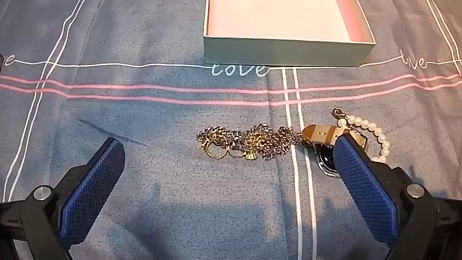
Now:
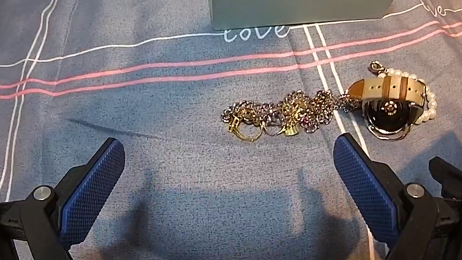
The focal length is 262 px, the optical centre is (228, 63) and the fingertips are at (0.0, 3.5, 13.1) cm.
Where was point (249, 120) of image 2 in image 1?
[218, 142]
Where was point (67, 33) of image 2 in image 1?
[84, 45]
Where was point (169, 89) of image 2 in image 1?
[160, 108]
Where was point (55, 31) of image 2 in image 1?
[73, 41]
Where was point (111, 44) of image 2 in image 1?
[120, 62]
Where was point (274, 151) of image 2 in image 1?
[233, 169]
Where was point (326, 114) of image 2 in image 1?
[283, 147]
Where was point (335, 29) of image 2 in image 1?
[309, 73]
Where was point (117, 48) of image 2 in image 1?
[124, 67]
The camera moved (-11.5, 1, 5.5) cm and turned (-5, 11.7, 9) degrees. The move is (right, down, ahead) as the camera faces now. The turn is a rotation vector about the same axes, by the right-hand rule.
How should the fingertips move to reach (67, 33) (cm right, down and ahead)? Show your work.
In image 1: (84, 45)
Lens distortion: noticeable, but triangulation still works here
With the camera's turn undone = (84, 45) rotated by (5, -11.7, -9) degrees = (0, 48)
Parallax in x = 0 - 67 = -67 px
Pixels from centre = 0 - 228 = -228 px
Depth = (focal length * move right - pixels from centre * move ahead) / parallax = (262 * (-11.5) - (-228) * 5.5) / (-67) = (-3013 - (-1254)) / (-67) = -1759 / (-67) = 26.3 cm
Right of the camera ~ -18.8 cm
Down from the camera ~ -3.5 cm
From the fingertips = (right, down, depth) - fingertips = (-18.8, -3.5, 26.3) - (0.0, 3.5, 13.1) = (-18.8, -7.0, 13.2) cm
Between the fingers? no
